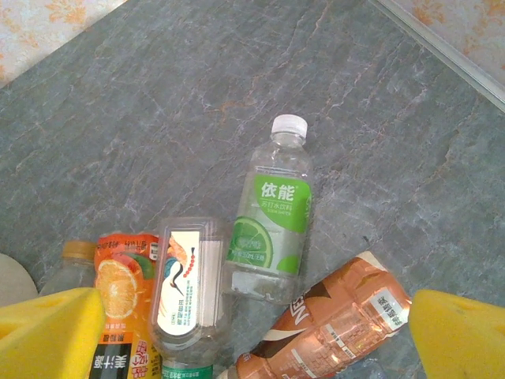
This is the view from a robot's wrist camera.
Is the green-label bottle @ 272,213 sitting left or right of the orange-label bottle @ 122,300 in the photo?
a: right
b: left
=> a
Using the green-label bottle @ 272,213 as the origin, is the brown-label bottle @ 331,324 up or down along the image's vertical axis?
a: up
b: down
=> b
To avoid the brown-label bottle @ 331,324, does the gripper go right or left?
a: right
b: left
=> b
If we drive the gripper forward 5.1 inches, do the fingertips go past the point where they'd be even with the brown-label bottle @ 331,324?
a: Yes
b: No
=> a
Would moving the gripper ahead by 3 inches leave its fingertips short of the orange-label bottle @ 122,300?
a: Yes
b: No
=> a
Compared to the orange-label bottle @ 122,300, is the green-label bottle @ 272,213 down or up on screen?
a: down
b: up
=> b
